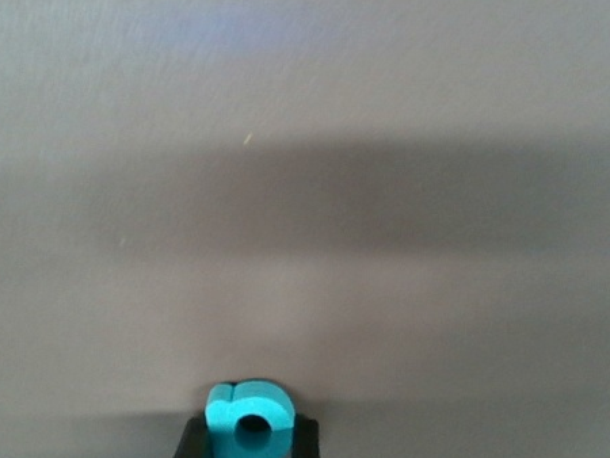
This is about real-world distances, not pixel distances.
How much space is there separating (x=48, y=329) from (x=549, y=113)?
0.150 metres

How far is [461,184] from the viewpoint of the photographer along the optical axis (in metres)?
0.142

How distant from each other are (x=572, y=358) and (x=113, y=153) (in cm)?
14.4

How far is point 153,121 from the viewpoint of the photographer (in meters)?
0.136

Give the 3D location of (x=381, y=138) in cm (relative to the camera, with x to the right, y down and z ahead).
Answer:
(2.0, -2.3, 13.9)

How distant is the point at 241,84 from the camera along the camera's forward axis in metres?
0.134

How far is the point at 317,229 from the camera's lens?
144 millimetres

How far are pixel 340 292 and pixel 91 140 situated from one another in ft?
0.257

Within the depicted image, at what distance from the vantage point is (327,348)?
0.152 meters

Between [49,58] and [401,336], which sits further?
[401,336]

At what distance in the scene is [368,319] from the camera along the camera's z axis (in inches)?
5.93

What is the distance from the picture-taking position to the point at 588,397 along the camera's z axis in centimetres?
15.9

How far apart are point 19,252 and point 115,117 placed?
47mm

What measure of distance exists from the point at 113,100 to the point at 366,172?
6.8 cm

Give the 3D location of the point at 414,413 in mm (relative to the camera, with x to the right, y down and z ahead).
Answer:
(33, 57, 158)

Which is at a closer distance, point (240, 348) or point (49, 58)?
point (49, 58)

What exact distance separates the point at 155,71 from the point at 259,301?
0.220ft

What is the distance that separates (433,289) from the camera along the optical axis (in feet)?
0.489

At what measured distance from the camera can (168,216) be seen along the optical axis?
0.142m

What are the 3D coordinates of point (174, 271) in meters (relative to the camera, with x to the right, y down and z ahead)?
(-0.037, 0.012, 0.145)
